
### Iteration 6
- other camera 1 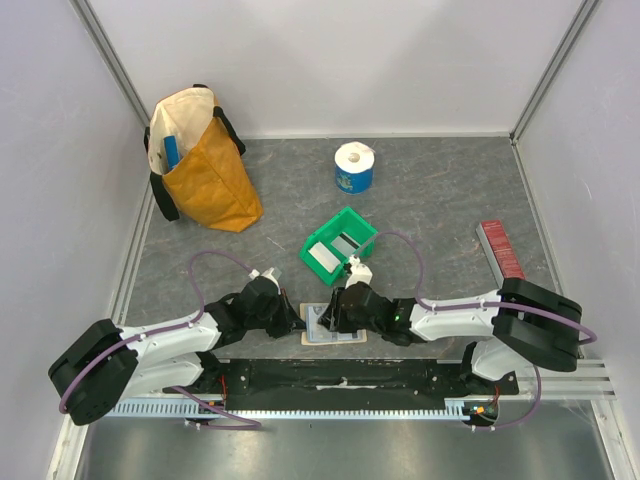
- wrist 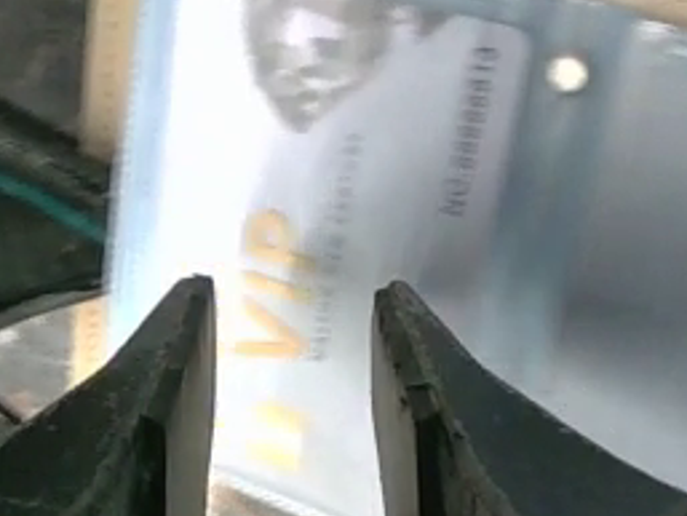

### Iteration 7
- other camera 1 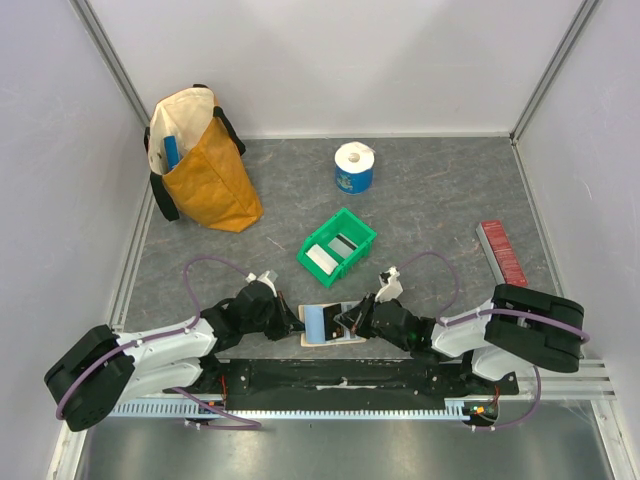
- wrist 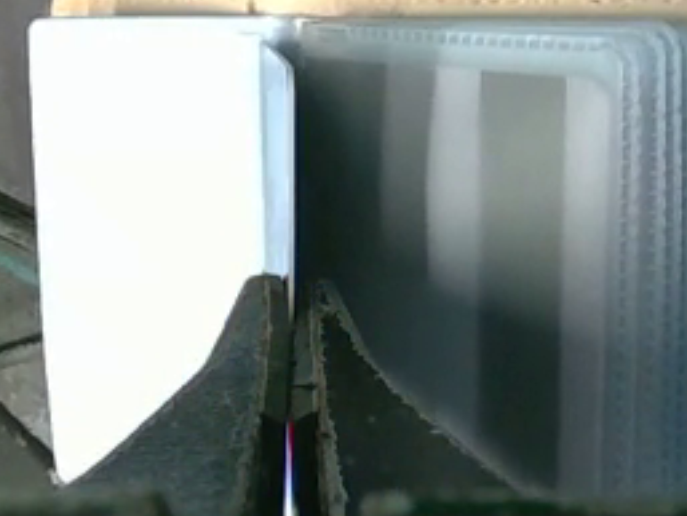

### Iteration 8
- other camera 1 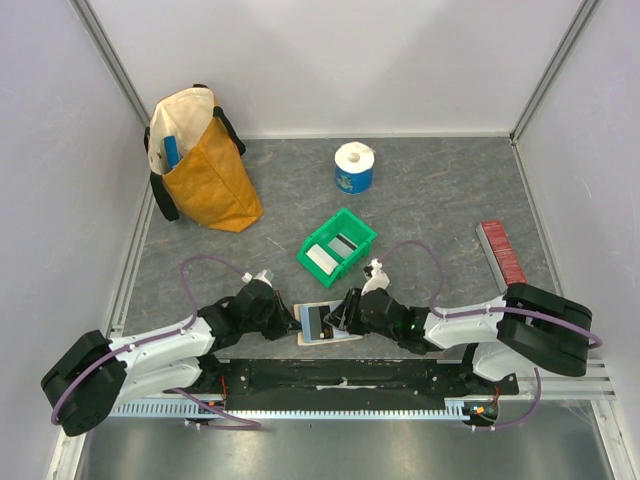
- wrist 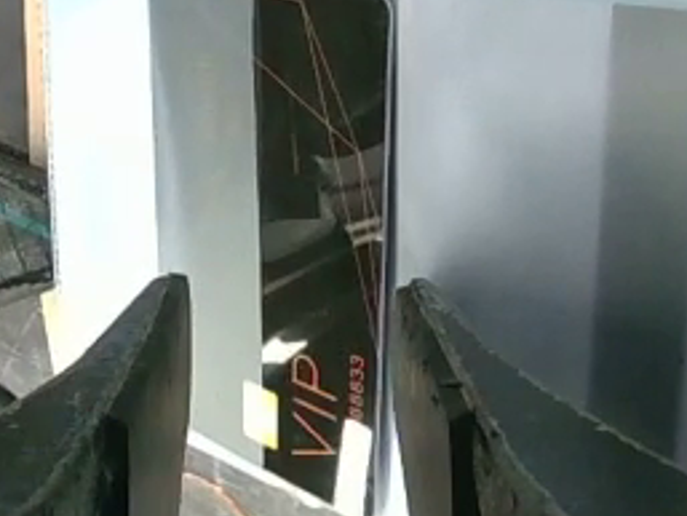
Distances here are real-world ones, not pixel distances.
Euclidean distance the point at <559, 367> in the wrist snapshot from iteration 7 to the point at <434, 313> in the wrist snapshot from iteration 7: 24 mm
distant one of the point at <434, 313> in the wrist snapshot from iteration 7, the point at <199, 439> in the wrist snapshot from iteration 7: the point at <434, 313> in the wrist snapshot from iteration 7
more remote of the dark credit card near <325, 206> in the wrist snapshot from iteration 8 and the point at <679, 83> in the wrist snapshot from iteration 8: the dark credit card near <325, 206> in the wrist snapshot from iteration 8
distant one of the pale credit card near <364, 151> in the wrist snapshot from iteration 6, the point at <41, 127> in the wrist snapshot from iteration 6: the point at <41, 127> in the wrist snapshot from iteration 6
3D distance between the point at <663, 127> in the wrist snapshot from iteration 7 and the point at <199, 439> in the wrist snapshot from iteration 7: 60 mm
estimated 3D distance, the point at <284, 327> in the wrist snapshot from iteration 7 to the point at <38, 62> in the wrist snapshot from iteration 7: 103 mm
